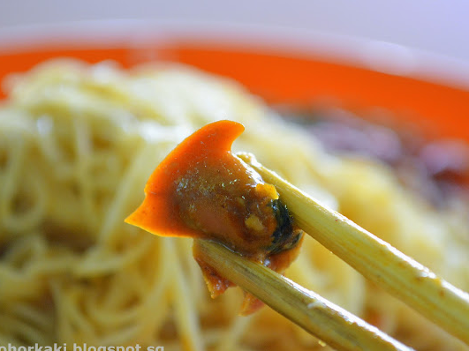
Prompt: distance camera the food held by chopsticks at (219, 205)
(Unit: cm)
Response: 13.7 cm

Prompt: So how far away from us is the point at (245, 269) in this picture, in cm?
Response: 13.5 cm

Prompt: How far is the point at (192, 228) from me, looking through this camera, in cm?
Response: 14.0 cm

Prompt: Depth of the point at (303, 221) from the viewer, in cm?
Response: 13.2 cm

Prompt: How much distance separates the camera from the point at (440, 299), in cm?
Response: 12.5 cm

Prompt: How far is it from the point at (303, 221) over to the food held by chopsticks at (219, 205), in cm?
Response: 1.3 cm

